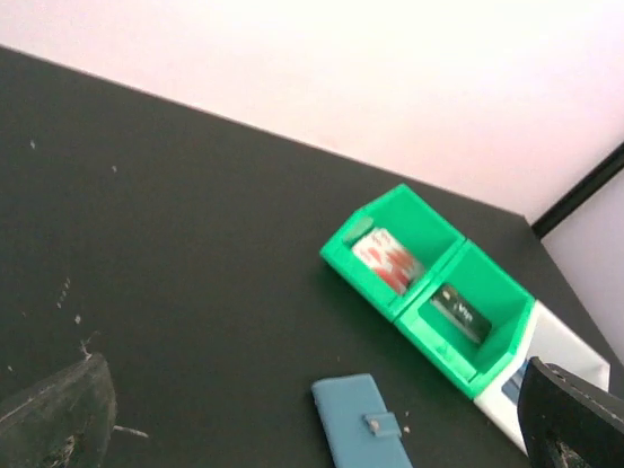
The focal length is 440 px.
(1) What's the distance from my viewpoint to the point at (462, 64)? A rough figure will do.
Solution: It's 69 centimeters away.
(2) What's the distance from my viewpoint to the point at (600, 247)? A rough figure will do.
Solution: It's 87 centimeters away.
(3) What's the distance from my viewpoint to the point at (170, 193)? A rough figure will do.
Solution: It's 53 centimeters away.
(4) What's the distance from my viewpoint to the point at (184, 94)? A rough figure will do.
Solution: It's 67 centimeters away.
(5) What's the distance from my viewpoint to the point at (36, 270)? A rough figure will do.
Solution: It's 39 centimeters away.
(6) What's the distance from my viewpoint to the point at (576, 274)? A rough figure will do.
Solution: It's 91 centimeters away.
